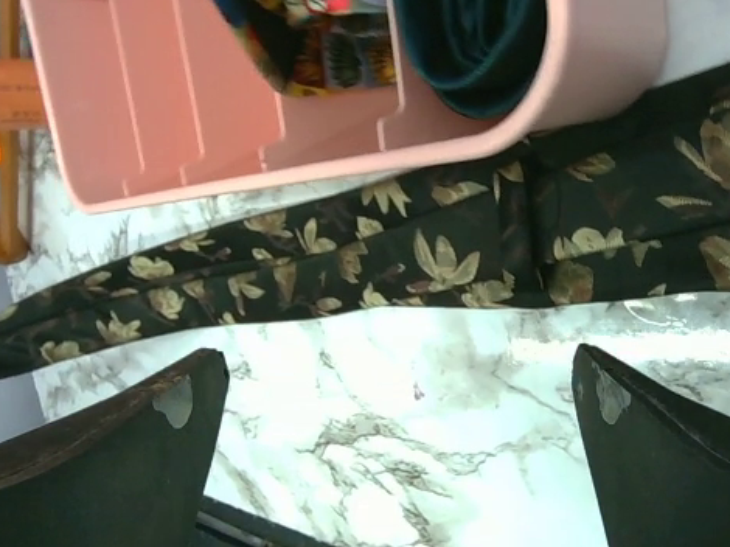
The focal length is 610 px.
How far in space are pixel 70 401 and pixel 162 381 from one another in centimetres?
68.7

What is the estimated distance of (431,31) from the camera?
6.82 inches

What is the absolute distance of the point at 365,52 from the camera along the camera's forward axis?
0.241 meters

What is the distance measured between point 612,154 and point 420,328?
0.129 metres

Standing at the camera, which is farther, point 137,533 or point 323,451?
point 323,451

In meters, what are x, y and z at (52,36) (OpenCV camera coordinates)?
(-0.155, -0.118, 0.318)

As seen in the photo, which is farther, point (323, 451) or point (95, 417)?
point (323, 451)

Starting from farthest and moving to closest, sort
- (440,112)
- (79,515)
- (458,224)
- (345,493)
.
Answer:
(345,493) → (458,224) → (440,112) → (79,515)

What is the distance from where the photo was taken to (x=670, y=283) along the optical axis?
0.609 ft

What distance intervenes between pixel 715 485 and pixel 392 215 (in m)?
0.212

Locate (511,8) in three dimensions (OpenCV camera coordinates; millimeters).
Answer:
(38, -69, 156)

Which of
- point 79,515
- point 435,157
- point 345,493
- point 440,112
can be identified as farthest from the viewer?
point 345,493

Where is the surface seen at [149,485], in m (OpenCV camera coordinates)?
(-0.037, 0.037, 0.109)

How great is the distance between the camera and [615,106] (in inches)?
7.17

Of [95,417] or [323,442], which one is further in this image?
[323,442]

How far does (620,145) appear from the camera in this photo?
191 mm

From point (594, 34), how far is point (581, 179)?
2.84 inches

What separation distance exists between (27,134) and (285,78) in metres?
0.520

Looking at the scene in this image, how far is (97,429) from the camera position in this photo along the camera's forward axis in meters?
0.096

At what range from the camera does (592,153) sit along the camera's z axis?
199mm

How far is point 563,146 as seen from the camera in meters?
0.207

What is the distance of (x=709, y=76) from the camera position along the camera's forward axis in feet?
0.569

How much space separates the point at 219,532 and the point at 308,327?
24.8 cm
